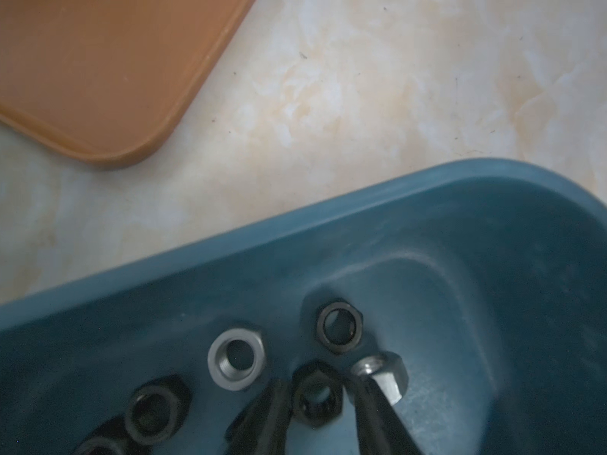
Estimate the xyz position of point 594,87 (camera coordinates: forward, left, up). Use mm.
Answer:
(148, -172, 78)

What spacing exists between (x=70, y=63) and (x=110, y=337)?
12.2 centimetres

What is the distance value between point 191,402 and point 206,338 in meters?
0.025

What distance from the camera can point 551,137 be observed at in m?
0.140

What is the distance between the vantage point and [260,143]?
0.131m

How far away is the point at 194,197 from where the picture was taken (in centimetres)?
12.5

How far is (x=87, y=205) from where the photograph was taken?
122 mm

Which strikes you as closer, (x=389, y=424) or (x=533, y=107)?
(x=389, y=424)

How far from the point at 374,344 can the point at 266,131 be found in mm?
110

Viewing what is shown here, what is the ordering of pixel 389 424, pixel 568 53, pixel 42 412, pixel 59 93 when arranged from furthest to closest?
pixel 568 53 > pixel 59 93 > pixel 42 412 > pixel 389 424

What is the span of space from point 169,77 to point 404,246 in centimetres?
13.8

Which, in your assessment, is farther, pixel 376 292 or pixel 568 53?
pixel 568 53

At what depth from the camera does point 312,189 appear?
0.420ft

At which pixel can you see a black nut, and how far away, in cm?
(317,395), 10.3 cm

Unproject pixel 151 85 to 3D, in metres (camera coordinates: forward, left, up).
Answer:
(0.129, 0.073, 0.064)

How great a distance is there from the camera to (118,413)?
0.105 metres

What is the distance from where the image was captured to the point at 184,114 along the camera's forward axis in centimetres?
13.2

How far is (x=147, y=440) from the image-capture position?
0.097 m
